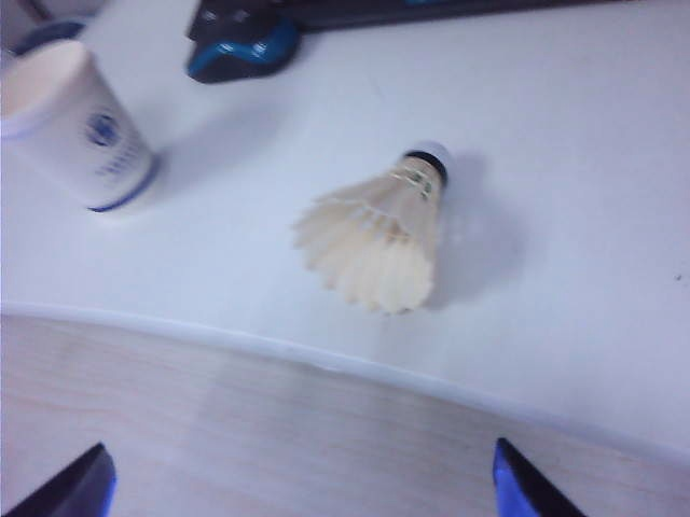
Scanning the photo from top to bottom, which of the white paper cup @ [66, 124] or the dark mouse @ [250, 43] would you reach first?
The dark mouse.
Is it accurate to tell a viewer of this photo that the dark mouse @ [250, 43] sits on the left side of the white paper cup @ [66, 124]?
No.
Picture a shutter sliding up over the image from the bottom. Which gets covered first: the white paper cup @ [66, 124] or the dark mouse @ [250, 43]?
The white paper cup.
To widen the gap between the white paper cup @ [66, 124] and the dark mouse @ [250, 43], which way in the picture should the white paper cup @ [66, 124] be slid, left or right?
Left.
